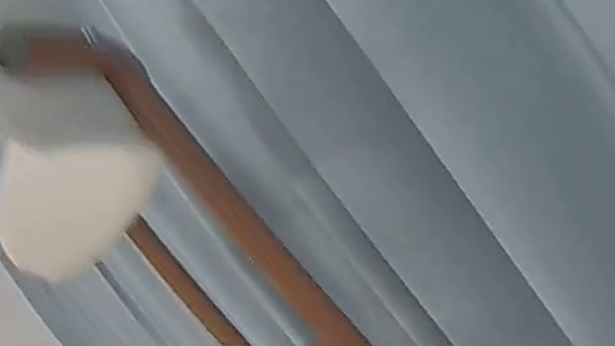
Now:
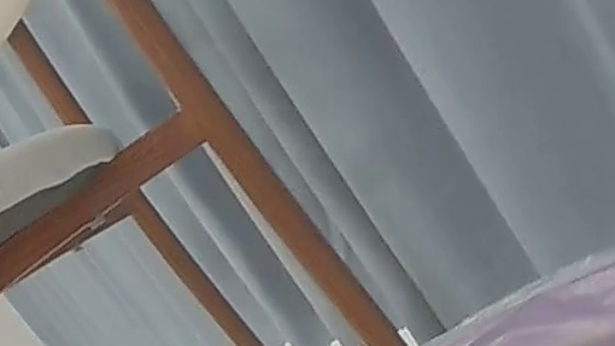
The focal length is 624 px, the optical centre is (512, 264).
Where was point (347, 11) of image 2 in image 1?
[452, 206]
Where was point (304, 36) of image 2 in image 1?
[413, 231]
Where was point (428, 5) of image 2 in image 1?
[538, 228]
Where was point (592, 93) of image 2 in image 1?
out of view
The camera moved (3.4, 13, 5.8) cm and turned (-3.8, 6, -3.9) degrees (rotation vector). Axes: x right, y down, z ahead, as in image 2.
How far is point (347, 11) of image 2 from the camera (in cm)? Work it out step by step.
Same point in image 1: (452, 206)
Lens distortion: too large to triangulate
Estimated depth ≈ 54.8 cm
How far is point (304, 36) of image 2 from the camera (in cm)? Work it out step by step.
Same point in image 1: (413, 231)
Lens distortion: too large to triangulate
Estimated depth ≈ 55.3 cm
